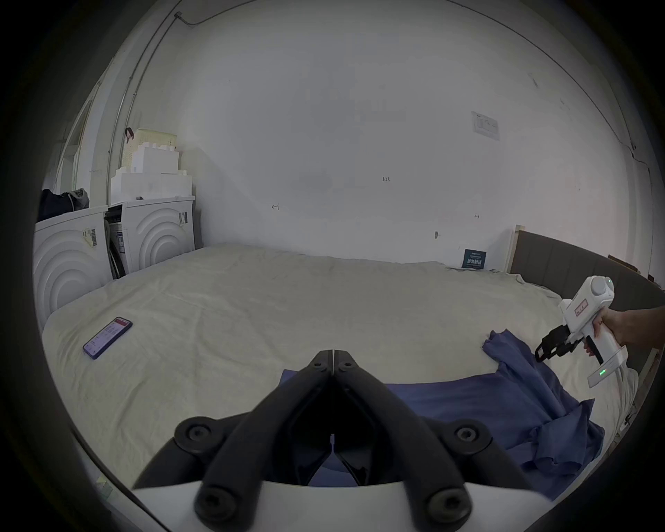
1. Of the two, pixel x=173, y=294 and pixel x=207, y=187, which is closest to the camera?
pixel x=173, y=294
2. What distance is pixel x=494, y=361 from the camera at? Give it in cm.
30.7
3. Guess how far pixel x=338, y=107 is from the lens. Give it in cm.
90.5
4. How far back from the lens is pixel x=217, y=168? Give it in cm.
109.5
